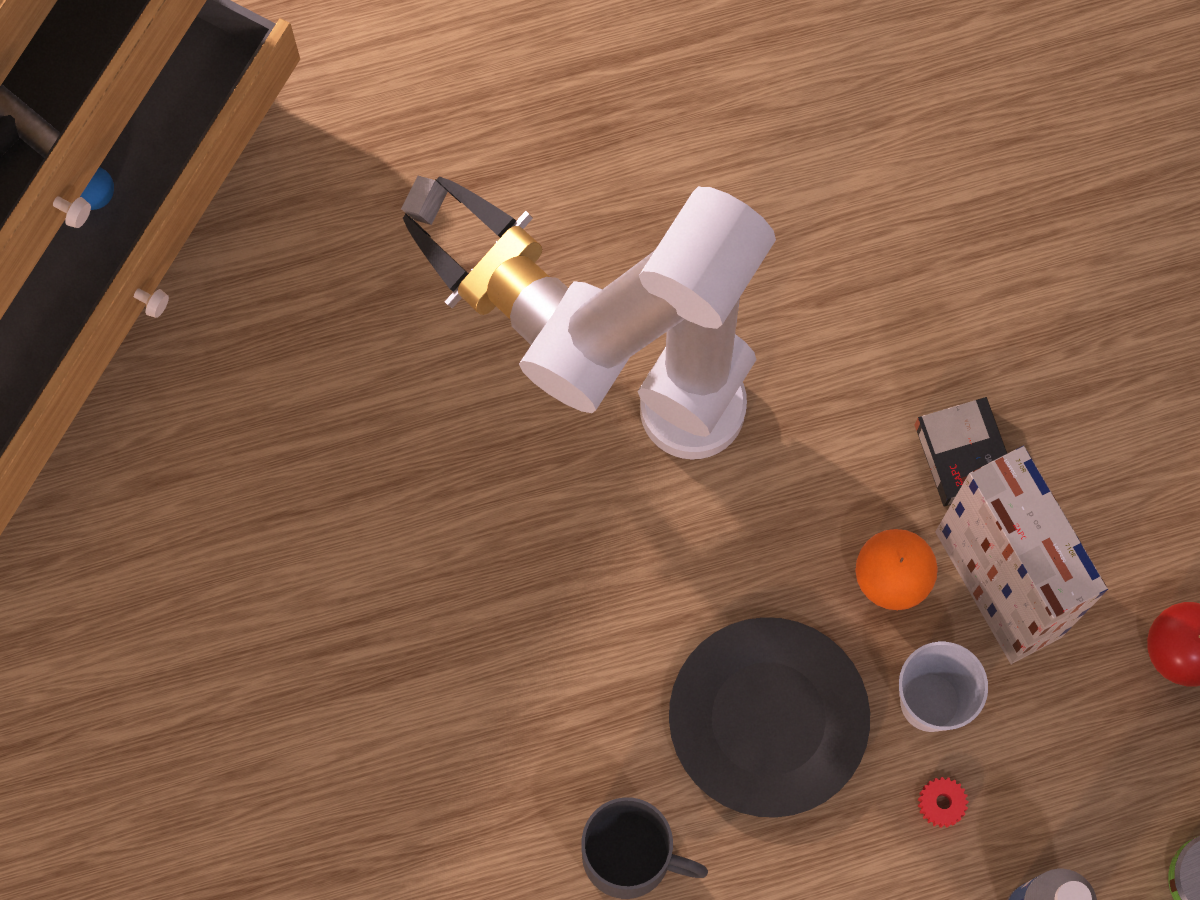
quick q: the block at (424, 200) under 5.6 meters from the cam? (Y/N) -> Y
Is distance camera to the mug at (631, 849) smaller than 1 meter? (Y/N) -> N
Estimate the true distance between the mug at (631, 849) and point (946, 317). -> It comes to 0.62 meters.
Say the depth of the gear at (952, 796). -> It's 2.32 meters away.
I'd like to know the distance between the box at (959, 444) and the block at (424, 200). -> About 0.57 meters apart.
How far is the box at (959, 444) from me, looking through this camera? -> That's 2.39 meters.
